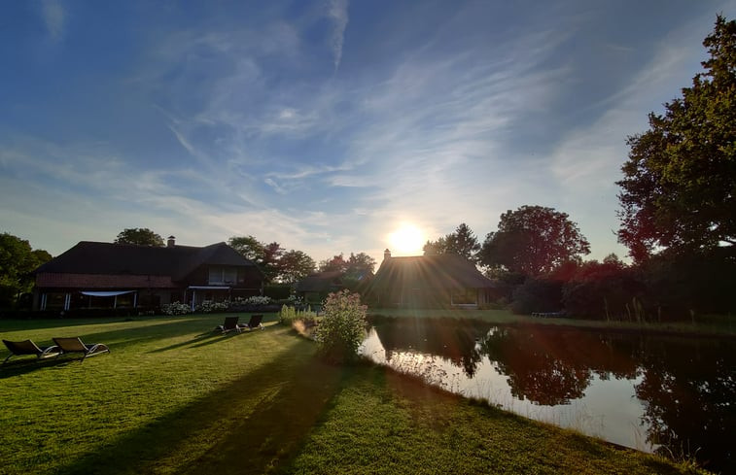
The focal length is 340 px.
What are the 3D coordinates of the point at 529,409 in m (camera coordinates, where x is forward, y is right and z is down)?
(6.83, 3.24, 3.46)

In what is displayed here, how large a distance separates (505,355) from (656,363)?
449cm

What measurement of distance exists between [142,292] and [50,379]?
2484 cm

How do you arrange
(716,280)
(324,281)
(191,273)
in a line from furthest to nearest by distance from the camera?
(324,281)
(191,273)
(716,280)

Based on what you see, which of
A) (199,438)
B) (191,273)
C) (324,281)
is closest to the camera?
(199,438)

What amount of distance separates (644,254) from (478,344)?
1342 centimetres

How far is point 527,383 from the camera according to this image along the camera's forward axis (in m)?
8.80

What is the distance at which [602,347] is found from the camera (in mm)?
13438

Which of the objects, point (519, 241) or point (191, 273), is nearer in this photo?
point (191, 273)

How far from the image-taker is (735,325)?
15.2m

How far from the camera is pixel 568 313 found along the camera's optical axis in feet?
72.0

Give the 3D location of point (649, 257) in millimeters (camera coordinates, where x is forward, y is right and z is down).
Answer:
(18953, 15717, 1138)

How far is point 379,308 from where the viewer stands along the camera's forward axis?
31.4 meters

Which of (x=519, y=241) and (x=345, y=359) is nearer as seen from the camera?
(x=345, y=359)

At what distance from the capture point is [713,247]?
15766 mm

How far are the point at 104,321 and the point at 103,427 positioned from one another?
19.9 m

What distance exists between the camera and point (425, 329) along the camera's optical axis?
18.5 m

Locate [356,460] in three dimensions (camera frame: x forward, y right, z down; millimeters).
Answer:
(4055, -139, 2667)

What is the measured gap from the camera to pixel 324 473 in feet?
12.4

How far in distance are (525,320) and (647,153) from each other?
35.7 ft

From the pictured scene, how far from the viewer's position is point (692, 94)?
1079 centimetres

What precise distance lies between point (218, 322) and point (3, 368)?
10776 mm
